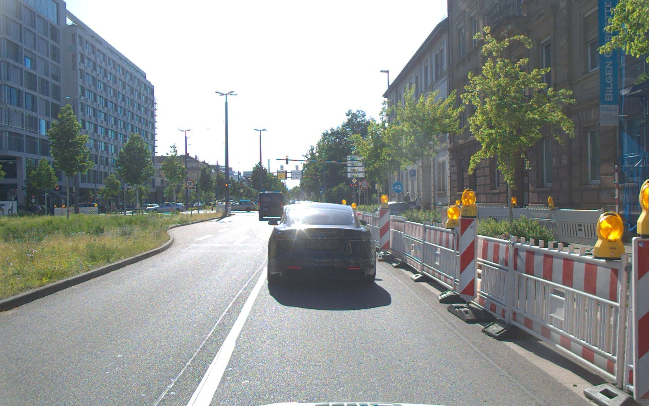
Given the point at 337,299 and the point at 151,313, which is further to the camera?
the point at 337,299

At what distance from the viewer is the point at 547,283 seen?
18.5 ft

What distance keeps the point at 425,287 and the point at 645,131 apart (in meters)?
9.62

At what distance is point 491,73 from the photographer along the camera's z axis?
51.9ft

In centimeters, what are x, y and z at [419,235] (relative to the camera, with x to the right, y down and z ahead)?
(187, 72, 1135)

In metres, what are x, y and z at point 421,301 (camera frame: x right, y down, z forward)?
(1.38, 1.47, 8.27)

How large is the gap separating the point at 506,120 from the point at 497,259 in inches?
335

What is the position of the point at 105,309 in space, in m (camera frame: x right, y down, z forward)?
(-3.12, 1.45, 7.58)

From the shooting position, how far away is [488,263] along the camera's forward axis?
725 cm

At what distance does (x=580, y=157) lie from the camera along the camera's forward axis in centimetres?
1898

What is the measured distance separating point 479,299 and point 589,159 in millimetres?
13477

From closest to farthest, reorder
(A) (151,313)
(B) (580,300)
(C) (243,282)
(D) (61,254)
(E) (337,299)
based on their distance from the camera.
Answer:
(B) (580,300), (A) (151,313), (E) (337,299), (C) (243,282), (D) (61,254)

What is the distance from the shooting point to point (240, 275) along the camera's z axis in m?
11.0

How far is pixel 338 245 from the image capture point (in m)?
9.08

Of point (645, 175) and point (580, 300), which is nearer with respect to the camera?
point (580, 300)

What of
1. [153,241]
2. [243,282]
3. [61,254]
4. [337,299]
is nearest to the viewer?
[337,299]

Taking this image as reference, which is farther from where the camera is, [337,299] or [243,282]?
[243,282]

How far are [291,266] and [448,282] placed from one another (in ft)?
8.58

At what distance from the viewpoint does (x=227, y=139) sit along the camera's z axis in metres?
57.5

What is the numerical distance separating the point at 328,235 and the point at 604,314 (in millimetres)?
4922

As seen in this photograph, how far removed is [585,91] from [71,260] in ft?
54.7

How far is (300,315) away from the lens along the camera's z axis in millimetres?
7211

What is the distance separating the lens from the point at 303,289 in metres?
9.37
